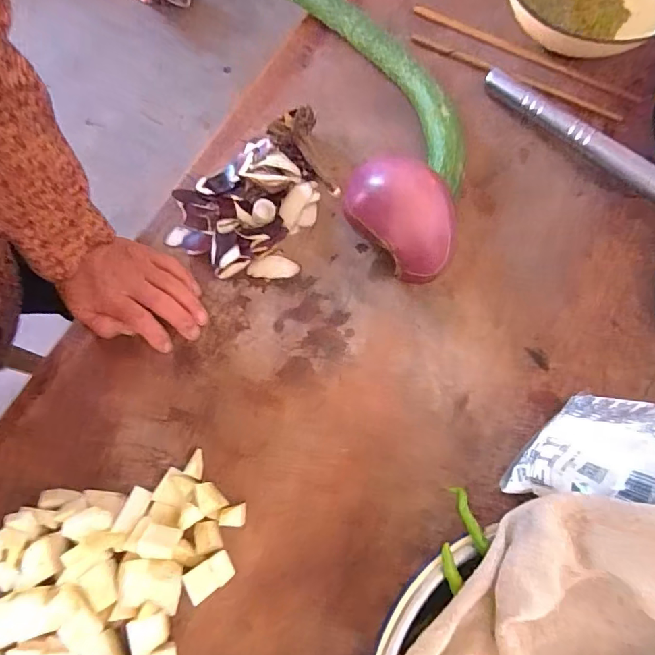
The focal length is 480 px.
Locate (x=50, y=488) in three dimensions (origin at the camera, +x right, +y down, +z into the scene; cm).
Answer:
(-23.3, 13.6, 38.6)

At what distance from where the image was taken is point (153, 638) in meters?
0.33

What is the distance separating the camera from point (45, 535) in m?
0.36

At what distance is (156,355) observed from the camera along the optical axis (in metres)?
0.42

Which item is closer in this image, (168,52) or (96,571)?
(96,571)

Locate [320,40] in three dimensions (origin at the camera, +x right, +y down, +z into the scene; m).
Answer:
(-0.011, -0.311, 0.541)

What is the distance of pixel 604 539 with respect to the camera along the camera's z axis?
287 mm

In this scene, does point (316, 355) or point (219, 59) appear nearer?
point (316, 355)

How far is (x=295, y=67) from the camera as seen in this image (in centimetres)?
53.2

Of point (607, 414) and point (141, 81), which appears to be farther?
point (141, 81)

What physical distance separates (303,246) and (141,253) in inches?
5.95

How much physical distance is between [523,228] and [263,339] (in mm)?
267

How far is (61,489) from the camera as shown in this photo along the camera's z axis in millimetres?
388

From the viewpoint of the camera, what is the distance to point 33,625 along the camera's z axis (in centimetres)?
32.3

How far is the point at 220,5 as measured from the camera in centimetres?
131.6

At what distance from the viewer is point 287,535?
1.234 feet

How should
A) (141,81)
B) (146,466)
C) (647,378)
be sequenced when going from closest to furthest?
(146,466) → (647,378) → (141,81)

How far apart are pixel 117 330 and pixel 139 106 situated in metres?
1.01

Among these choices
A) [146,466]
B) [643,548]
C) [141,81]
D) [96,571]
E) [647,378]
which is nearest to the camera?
[643,548]

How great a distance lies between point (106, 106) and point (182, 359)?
1.06 meters

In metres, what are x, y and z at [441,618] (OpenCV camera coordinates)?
(0.070, 0.183, 0.298)

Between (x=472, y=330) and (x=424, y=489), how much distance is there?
0.493 ft

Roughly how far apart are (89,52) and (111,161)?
32.8 centimetres
